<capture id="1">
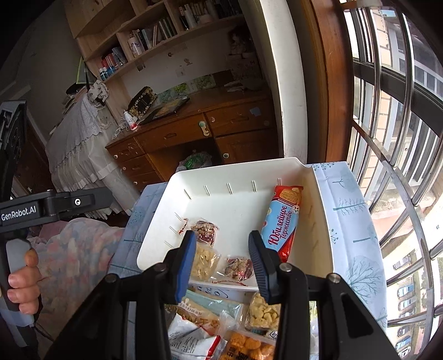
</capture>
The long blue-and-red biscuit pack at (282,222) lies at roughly 284 mm from the camera.
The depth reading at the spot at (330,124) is 452 mm.
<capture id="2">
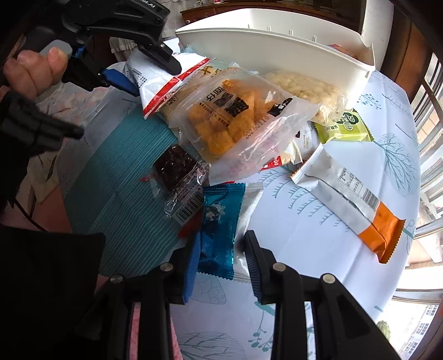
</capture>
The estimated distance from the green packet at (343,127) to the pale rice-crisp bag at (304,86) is 62 mm.
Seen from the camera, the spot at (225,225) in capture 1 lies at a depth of 364 mm.
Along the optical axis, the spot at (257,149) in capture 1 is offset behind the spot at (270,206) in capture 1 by 586 mm.
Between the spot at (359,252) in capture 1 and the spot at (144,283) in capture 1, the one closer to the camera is the spot at (144,283) in capture 1.
